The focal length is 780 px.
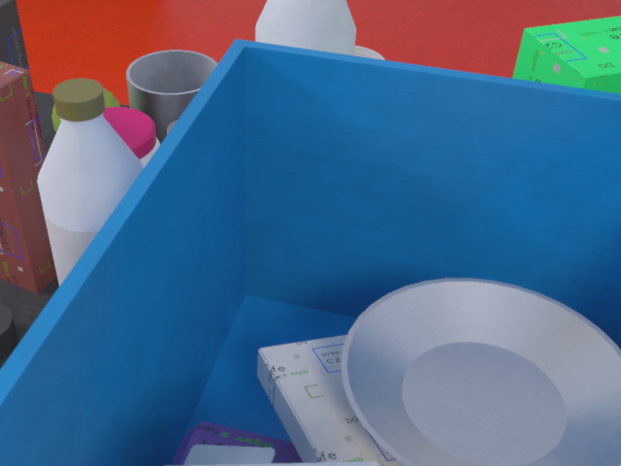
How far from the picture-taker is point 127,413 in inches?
15.93

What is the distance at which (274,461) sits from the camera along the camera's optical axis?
0.428 metres

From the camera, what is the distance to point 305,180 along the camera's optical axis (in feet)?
1.791

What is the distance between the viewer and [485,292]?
441 millimetres

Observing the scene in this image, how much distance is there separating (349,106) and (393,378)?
18.4 cm

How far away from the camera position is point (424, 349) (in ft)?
1.391

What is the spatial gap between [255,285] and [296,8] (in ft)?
0.702

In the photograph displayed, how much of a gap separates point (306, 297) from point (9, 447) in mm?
351

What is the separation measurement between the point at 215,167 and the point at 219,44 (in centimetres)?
190.3

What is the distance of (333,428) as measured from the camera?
0.389 meters

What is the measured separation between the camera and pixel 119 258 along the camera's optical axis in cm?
35.5

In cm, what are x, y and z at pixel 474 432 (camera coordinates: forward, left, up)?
(38.2, -7.9, -9.6)

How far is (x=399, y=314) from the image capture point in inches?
16.83

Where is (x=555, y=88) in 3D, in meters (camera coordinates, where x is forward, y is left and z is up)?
(0.467, -0.143, 0.084)

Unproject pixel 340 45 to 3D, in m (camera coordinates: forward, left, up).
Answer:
(0.573, -0.021, 0.137)

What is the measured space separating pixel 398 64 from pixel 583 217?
156 mm

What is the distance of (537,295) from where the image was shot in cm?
43.6
